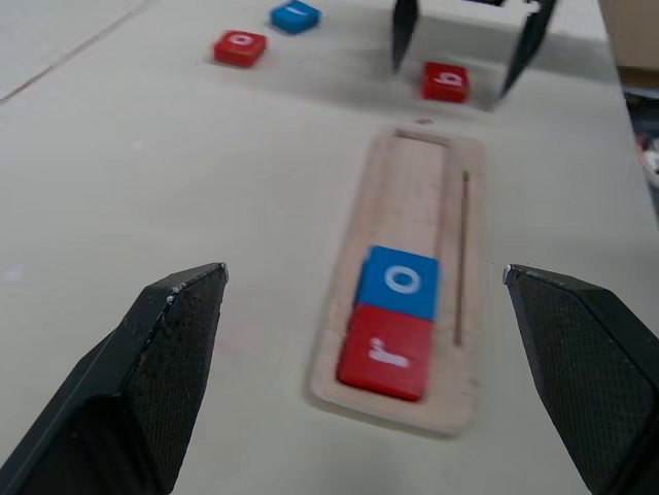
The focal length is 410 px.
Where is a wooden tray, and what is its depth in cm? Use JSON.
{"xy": [419, 200], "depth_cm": 20.3}
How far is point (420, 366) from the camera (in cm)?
14.4
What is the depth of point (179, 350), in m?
0.074
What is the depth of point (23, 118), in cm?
22.4
